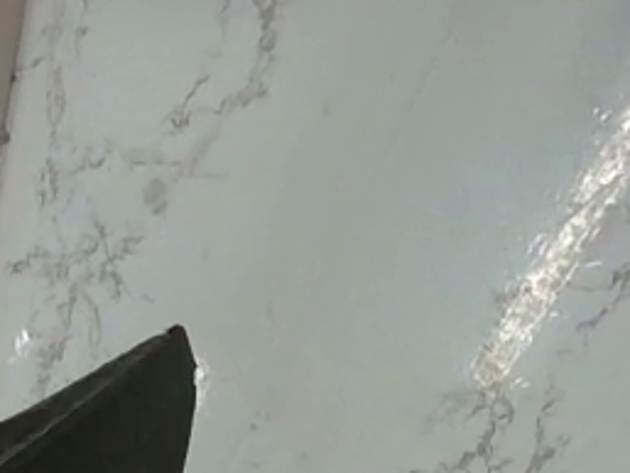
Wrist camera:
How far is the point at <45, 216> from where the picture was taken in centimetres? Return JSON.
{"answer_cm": 40.4}

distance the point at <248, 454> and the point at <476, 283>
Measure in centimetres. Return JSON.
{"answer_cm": 11.3}

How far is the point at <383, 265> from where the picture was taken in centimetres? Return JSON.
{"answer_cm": 29.9}

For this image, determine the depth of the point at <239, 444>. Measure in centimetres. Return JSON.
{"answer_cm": 34.6}

